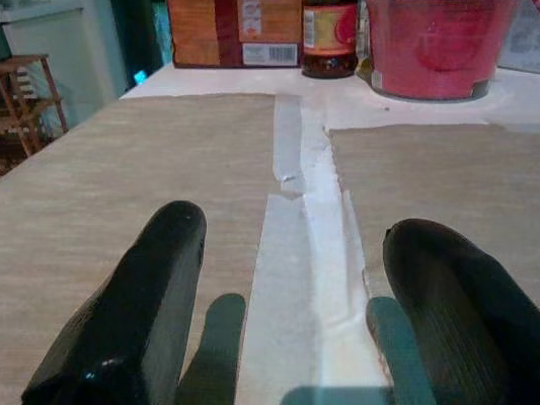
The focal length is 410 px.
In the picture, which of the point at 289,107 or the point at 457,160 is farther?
the point at 289,107

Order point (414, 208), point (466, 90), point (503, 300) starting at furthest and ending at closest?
point (466, 90), point (414, 208), point (503, 300)

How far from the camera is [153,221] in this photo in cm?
9.7

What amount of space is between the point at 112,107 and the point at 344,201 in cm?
26.5

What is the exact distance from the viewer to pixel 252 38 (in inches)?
18.74

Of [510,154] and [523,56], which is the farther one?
[523,56]

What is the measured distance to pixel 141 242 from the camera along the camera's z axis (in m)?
0.085

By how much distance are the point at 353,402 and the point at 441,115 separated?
26.8 cm

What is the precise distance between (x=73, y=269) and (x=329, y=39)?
346mm

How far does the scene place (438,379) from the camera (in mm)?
82

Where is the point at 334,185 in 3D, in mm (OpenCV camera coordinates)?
(35, -9, 225)

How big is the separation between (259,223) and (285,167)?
6.3 cm

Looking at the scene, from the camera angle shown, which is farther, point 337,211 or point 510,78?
point 510,78

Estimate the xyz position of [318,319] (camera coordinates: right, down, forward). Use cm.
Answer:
(1.7, 4.0, 14.1)

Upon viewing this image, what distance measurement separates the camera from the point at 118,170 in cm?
25.5

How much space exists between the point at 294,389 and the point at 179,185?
5.64 inches

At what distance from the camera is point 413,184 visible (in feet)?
0.726

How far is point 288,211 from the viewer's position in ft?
0.672

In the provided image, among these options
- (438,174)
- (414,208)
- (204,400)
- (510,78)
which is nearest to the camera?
(204,400)

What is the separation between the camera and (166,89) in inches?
17.01

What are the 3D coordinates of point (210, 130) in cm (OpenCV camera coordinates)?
(-4.6, -5.5, 31.1)

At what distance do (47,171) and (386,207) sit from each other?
8.28 inches

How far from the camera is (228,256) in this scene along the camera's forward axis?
174mm
